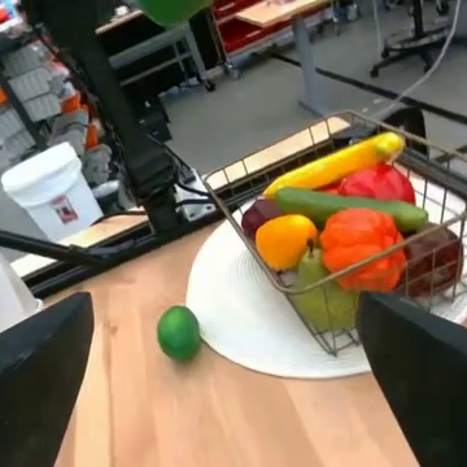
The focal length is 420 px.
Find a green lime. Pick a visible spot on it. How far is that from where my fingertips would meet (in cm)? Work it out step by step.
Where the fingertips would meet: pixel (223, 307), depth: about 10.9 cm
Green lime: pixel (179, 341), depth: about 46.9 cm
Ahead = object depth - fingertip depth = 46.9 - 10.9 = 36.0 cm
Right of the fingertips: about -1.4 cm
Down from the fingertips: about 10.0 cm
Distance = sqrt(ahead^2 + right^2 + down^2) = sqrt(36.0^2 + (-1.4)^2 + 10.0^2) = 37.4 cm
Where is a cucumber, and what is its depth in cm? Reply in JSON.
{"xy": [309, 203], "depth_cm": 44.7}
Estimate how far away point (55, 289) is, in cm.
71.1
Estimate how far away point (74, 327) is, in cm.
9.2
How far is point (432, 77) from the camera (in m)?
2.669
